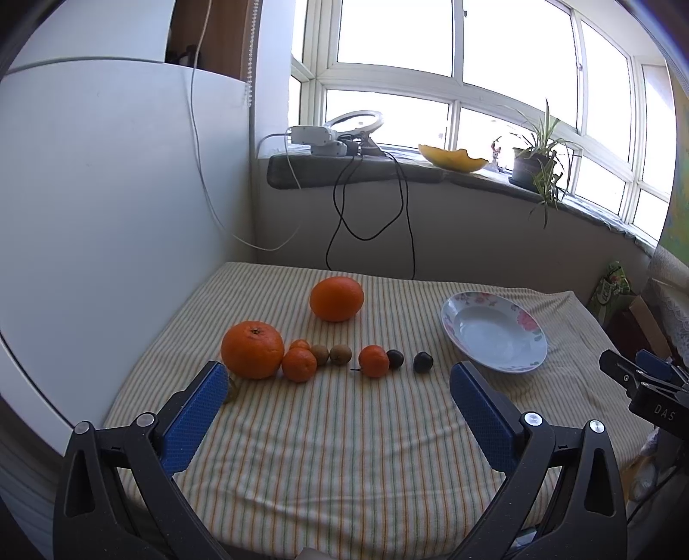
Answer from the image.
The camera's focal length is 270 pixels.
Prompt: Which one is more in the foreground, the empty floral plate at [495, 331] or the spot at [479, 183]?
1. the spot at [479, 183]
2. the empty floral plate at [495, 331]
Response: 2.

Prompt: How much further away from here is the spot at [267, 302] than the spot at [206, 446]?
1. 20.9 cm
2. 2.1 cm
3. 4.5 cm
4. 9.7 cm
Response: 1.

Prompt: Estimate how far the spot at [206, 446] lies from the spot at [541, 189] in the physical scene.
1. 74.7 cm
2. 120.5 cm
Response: 1.

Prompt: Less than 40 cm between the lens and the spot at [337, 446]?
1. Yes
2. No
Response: 1.

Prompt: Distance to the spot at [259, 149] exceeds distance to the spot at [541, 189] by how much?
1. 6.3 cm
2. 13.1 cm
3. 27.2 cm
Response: 2.

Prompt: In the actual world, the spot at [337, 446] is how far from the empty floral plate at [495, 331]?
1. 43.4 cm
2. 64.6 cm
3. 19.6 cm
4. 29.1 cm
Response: 4.

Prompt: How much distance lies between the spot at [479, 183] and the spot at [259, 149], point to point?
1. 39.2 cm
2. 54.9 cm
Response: 2.

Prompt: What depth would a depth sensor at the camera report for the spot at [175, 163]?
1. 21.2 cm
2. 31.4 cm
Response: 2.

